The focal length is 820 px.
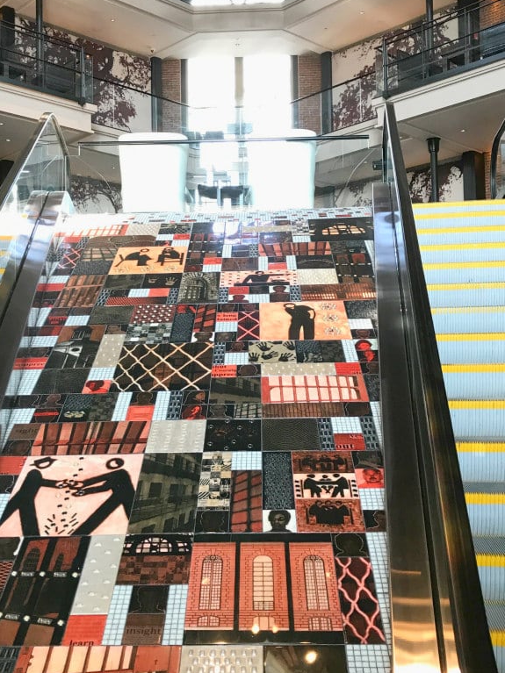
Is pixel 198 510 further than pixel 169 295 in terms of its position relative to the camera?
No

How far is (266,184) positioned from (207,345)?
539 centimetres

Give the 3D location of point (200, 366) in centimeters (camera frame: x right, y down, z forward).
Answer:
(-27, 16, 428)

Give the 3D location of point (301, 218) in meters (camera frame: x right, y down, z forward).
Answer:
(0.39, -0.95, 6.59)

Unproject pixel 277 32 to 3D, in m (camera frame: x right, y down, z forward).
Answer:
(0.52, -6.29, 16.98)

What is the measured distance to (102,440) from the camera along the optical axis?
3.68 metres

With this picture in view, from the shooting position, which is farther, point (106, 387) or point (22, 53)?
point (22, 53)

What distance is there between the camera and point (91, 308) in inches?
194

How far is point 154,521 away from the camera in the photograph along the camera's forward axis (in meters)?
3.17

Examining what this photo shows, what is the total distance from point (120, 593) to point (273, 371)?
1628 millimetres

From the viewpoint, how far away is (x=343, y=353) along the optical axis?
4.28 meters

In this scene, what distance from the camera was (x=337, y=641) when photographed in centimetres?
260

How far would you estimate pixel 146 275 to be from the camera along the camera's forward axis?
5.40 m

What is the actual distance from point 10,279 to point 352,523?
2407mm

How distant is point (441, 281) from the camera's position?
4.76 metres

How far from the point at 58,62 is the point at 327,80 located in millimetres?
5743

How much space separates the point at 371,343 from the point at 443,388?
1.94m

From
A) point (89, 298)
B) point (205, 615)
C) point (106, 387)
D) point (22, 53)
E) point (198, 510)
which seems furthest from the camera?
point (22, 53)

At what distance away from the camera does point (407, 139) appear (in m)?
14.4

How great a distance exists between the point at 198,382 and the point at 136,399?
336 millimetres

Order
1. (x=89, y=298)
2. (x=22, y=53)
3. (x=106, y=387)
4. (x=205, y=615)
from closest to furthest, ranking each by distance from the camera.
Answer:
1. (x=205, y=615)
2. (x=106, y=387)
3. (x=89, y=298)
4. (x=22, y=53)

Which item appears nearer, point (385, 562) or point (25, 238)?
point (385, 562)

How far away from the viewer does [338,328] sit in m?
4.52
